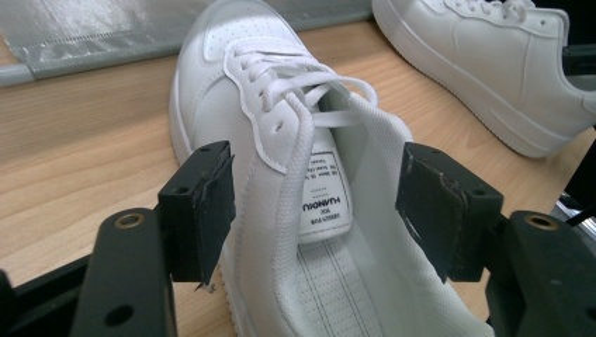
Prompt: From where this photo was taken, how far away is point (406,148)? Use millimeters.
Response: 103

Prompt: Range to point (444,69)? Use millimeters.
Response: 345

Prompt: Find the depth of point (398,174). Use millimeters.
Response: 129

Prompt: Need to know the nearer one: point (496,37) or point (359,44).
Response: point (496,37)

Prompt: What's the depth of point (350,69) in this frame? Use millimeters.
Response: 322

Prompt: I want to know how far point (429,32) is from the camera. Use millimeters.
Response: 335

